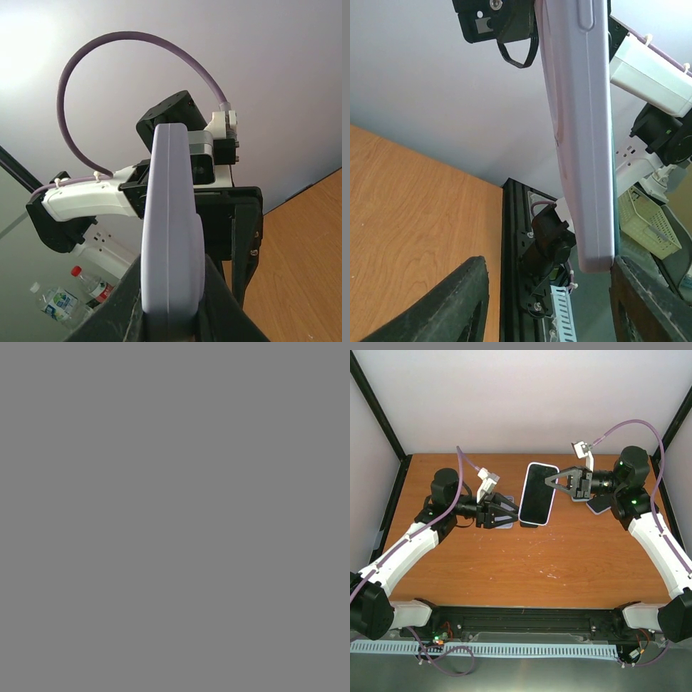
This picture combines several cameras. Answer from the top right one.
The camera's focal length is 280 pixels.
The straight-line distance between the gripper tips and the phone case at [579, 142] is 2 inches.
